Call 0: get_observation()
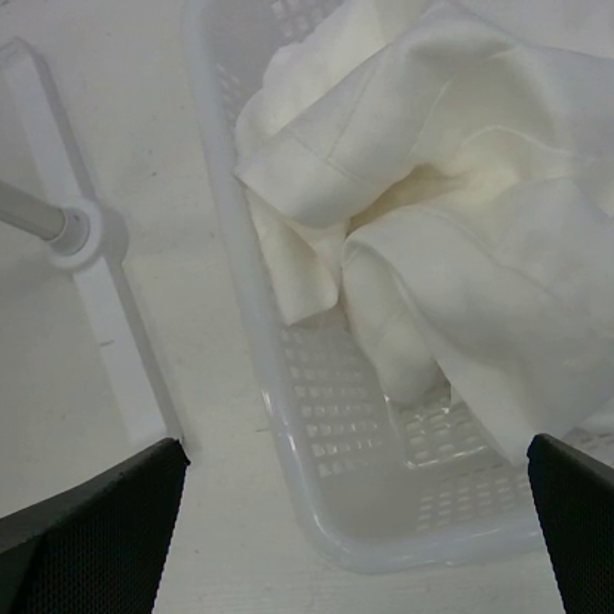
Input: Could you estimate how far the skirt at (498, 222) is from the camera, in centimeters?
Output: Somewhere near 25.1 centimetres.
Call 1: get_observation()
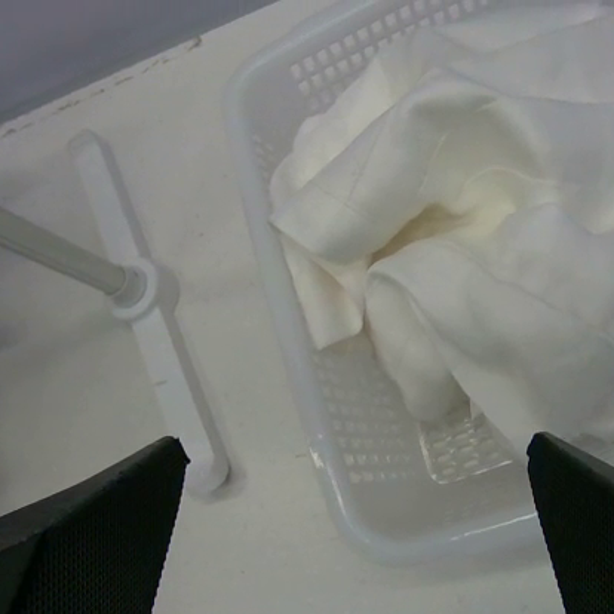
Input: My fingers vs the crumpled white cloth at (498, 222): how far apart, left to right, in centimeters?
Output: Probably 7.2 centimetres right.
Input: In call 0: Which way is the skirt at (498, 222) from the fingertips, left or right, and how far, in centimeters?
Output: 6.0 centimetres right, approximately.
